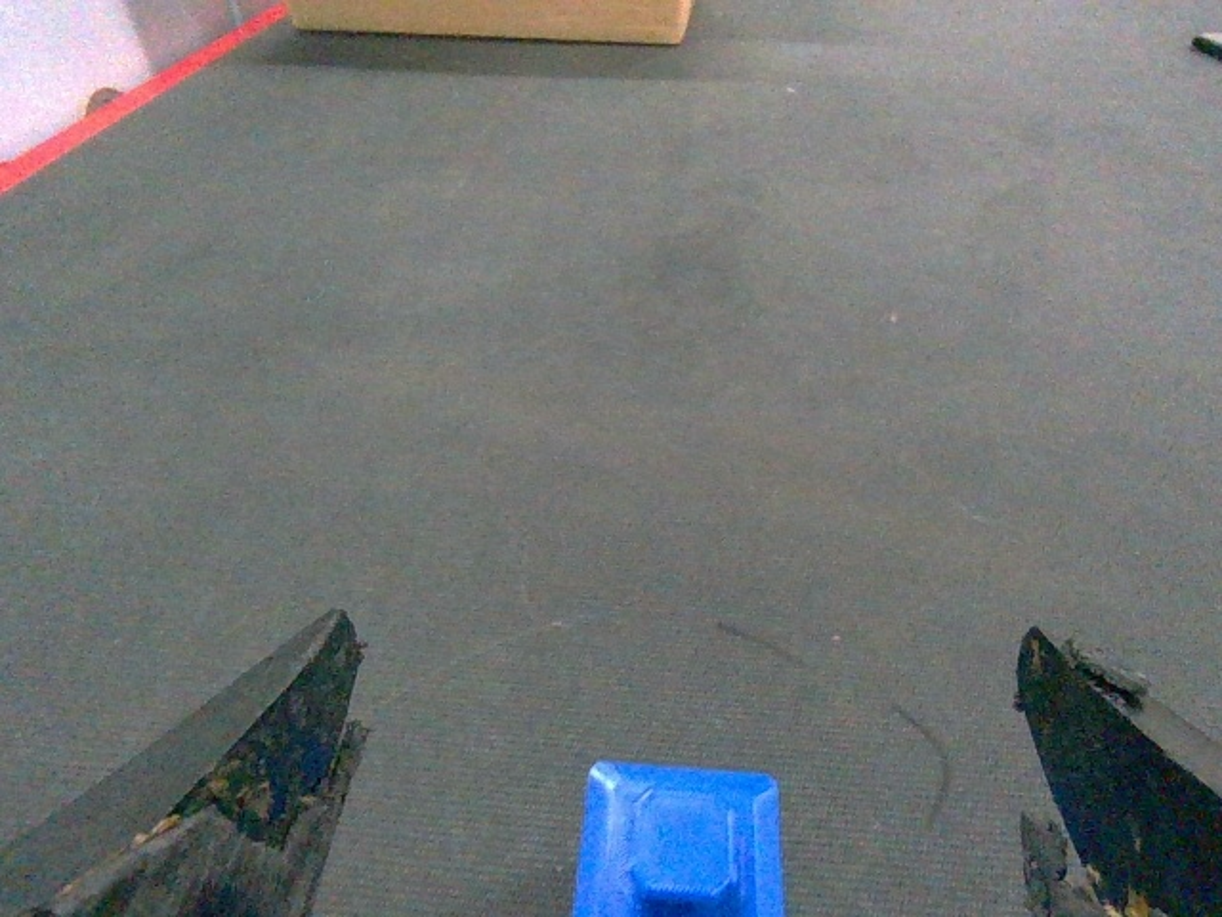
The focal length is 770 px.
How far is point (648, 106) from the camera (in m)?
0.726
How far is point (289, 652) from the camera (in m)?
0.093
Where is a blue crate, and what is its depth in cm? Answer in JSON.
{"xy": [676, 839], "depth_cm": 15.8}
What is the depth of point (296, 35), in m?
0.908
